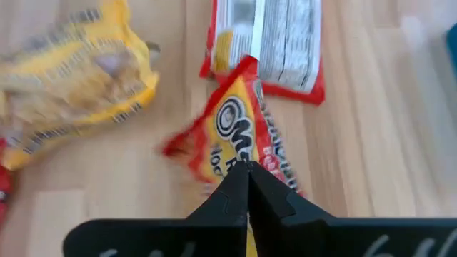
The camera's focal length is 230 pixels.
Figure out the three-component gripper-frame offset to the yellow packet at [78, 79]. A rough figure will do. Left: 13 centimetres, up: 3 centimetres, forward: 9 centimetres.
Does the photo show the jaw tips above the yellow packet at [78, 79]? No.
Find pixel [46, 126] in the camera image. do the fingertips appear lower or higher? Lower.
